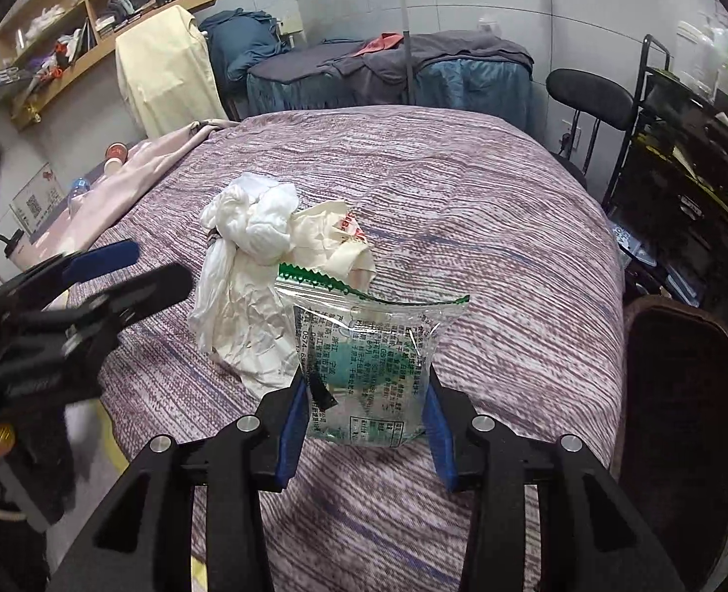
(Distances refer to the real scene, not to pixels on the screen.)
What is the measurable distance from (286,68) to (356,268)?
146.1 cm

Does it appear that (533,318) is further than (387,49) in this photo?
No

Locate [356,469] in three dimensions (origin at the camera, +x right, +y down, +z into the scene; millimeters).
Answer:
(-4, 74, 116)

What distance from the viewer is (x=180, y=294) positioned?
0.118 meters

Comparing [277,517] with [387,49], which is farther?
[387,49]

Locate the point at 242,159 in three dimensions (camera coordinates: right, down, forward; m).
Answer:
(-0.157, -0.176, 0.343)

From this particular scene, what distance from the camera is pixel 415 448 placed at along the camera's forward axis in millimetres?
115

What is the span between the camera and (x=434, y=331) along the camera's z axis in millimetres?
95

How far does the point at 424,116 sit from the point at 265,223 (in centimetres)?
22.7

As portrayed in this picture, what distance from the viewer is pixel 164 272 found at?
109mm

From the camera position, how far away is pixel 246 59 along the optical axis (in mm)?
1458

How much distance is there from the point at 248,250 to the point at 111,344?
0.346 feet

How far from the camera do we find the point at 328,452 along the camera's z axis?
0.126 meters

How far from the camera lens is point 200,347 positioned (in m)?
0.182

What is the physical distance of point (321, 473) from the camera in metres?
0.117

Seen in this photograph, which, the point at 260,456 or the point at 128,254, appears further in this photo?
the point at 128,254

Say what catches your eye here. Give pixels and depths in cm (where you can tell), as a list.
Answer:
- green strip [315,278]: 10.6 cm
- dark bin [682,418]

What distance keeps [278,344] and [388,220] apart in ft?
0.362
